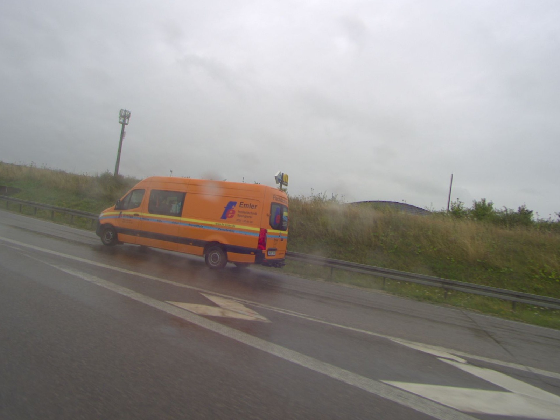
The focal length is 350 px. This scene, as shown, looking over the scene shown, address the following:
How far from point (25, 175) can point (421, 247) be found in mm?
37207

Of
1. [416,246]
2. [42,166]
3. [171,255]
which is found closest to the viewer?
[171,255]

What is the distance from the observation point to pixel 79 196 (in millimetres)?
26779

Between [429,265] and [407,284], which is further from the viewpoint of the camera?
[429,265]

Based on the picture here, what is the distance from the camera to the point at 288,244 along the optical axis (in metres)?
9.75

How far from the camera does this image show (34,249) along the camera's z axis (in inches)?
325

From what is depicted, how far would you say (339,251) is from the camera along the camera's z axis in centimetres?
1673

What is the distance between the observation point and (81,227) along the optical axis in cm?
1744

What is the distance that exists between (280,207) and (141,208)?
491cm

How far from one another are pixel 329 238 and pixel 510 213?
1408cm

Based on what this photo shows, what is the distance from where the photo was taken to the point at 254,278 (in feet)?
31.2

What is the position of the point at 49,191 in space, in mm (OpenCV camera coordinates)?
(-19517, -1480, 28977)

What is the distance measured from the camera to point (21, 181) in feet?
108

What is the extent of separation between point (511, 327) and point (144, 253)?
33.6ft

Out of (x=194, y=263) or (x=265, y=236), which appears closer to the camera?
(x=265, y=236)

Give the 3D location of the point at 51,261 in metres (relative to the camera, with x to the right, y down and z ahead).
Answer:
(-4.74, 1.03, 7.07)

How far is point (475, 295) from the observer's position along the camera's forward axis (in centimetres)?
1368

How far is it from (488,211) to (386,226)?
41.5 feet

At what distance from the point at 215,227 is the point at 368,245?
9.24m

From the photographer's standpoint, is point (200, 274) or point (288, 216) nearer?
point (200, 274)

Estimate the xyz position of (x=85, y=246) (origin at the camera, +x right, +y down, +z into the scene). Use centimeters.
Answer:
(-579, 106, 1018)

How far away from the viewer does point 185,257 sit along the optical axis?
1046 centimetres

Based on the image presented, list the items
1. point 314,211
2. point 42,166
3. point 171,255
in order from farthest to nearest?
1. point 42,166
2. point 314,211
3. point 171,255
